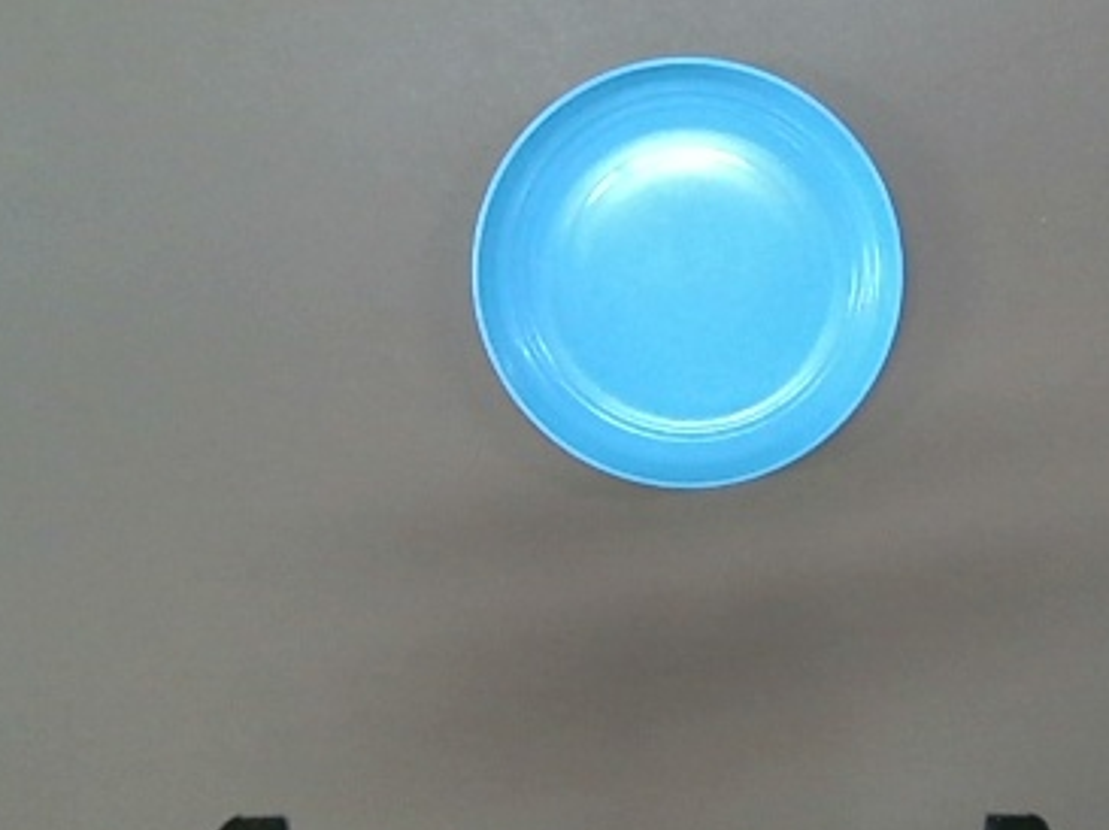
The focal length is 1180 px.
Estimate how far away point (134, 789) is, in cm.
60.5
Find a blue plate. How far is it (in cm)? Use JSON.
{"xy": [689, 240], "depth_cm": 55.4}
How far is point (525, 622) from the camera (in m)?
0.592
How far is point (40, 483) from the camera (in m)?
0.577
